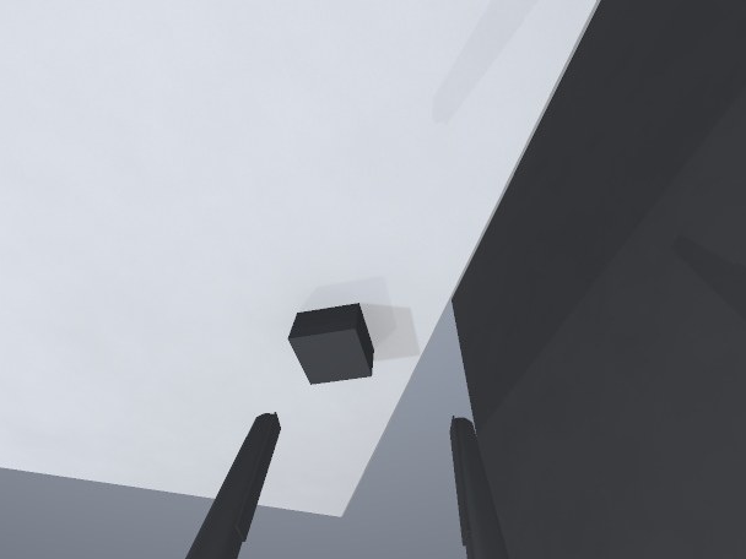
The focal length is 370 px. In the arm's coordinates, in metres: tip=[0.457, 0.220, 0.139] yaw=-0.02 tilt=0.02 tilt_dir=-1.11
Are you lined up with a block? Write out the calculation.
Block: at (333, 343)
Spot straight below the gripper: (378, 276)
Offset right in the image ≈ -0.022 m
Offset up in the image ≈ -0.026 m
Image right, in the arm's axes = (cos(yaw), sin(yaw)) = (cos(-0.02), sin(-0.02)) = (1.000, -0.020)
Image up, in the arm's axes = (-sin(yaw), cos(yaw)) = (0.020, 1.000)
Move = offset right * image right + offset up * image up = -0.022 * (1.000, -0.020) + (-0.026) * (0.020, 1.000) = (-0.023, -0.026) m
New position = tip + move = (0.457, 0.220) + (-0.023, -0.026) = (0.434, 0.194) m
Length of the move = sqrt((-0.023)^2 + (-0.026)^2) = 0.035 m
Lined up (within 0.02 m)? 0.035 >= 0.02, so no
